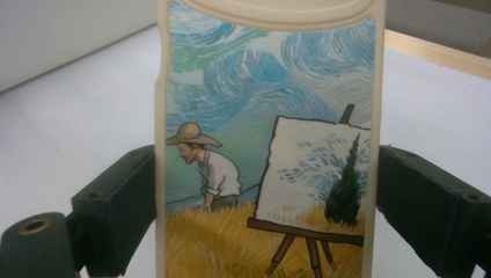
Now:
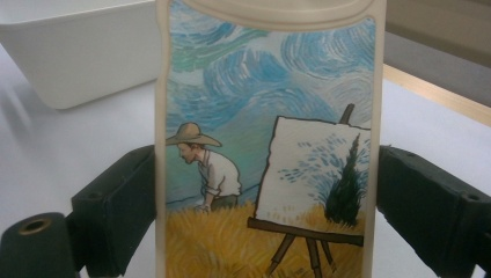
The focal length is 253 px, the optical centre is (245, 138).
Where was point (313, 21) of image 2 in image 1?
moved
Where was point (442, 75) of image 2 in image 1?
[412, 20]
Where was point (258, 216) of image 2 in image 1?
moved
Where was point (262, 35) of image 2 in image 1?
moved
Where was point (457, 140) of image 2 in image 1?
hidden
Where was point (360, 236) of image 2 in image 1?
on the gripper
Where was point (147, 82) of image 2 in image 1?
[79, 58]
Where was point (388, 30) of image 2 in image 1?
out of view
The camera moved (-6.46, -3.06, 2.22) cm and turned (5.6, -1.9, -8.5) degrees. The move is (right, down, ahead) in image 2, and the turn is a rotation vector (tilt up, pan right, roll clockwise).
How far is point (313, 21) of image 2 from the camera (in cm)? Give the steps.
Same point in image 1: it moved, so can't triangulate
Depth ≈ 7.5 cm
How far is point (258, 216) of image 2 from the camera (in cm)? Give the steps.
Same point in image 1: it moved, so can't triangulate
Depth ≈ 7.6 cm
